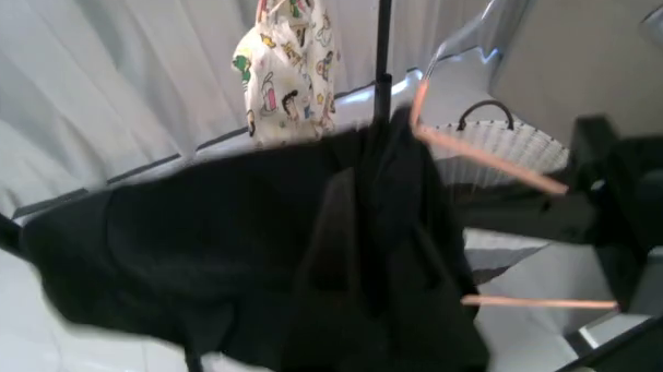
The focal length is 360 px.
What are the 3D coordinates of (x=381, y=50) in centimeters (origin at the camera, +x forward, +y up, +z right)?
(66.7, 25.3, 9.4)

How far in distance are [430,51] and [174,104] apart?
1.193 m

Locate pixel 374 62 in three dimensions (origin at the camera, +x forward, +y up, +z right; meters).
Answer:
(1.661, 0.574, 0.199)

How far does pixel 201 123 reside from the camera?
5.057ft

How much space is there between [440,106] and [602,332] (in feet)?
3.602

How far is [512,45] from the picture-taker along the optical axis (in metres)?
1.559

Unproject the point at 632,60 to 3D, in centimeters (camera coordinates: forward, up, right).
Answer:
(116.0, 41.3, 99.0)

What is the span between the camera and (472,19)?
169.4 cm

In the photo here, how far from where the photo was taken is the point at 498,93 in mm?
1704

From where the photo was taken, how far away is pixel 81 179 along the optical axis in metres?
1.431

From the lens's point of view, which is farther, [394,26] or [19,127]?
[394,26]

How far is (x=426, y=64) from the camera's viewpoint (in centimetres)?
177.5

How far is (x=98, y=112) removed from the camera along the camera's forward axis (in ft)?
4.307

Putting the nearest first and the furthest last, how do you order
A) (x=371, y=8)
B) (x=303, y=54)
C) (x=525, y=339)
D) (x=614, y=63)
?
(x=303, y=54), (x=525, y=339), (x=614, y=63), (x=371, y=8)

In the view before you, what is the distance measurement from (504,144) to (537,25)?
28.70 inches

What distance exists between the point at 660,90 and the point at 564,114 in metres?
0.329

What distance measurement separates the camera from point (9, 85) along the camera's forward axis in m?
1.116

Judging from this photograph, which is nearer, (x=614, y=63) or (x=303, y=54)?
(x=303, y=54)

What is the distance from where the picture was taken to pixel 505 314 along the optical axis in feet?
3.650

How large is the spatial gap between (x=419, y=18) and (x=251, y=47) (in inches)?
51.95

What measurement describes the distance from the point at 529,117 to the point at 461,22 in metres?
0.547

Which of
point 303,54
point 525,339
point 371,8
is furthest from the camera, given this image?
point 371,8

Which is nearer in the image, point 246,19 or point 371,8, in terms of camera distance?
point 246,19
